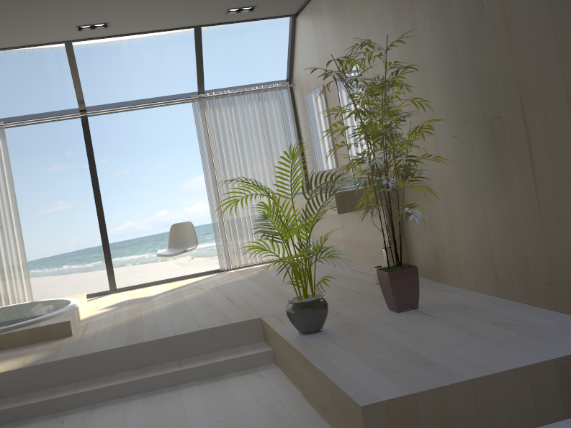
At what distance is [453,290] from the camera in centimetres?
446

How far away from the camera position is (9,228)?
689 centimetres

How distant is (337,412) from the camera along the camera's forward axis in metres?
2.96

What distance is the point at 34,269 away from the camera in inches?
644

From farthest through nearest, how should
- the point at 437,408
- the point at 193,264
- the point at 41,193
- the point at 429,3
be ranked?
the point at 193,264, the point at 41,193, the point at 429,3, the point at 437,408

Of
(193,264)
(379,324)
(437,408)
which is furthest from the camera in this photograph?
(193,264)

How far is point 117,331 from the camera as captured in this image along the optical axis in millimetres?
4961

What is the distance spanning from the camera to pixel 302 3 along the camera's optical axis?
6.65m

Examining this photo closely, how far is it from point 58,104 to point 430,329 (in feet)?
50.0

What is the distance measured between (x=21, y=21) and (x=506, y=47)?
4.24 metres

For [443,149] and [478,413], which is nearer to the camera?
[478,413]

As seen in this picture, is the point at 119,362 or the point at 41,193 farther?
the point at 41,193

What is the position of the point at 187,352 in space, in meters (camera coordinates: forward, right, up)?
(4.48, -0.68, -0.96)

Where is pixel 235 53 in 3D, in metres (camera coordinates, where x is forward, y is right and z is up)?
(17.48, -1.38, 4.46)

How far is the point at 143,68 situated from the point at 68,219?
15.1ft

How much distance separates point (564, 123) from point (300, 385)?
1963 millimetres

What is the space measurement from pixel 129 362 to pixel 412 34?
3.01 meters

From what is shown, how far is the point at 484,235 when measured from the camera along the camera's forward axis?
13.3ft

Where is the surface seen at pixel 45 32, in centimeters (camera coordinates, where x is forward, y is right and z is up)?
(605, -234, 177)

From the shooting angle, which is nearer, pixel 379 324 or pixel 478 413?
pixel 478 413

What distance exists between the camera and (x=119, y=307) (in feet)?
20.1

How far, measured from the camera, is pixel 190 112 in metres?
17.5

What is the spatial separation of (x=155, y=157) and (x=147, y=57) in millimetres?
2758
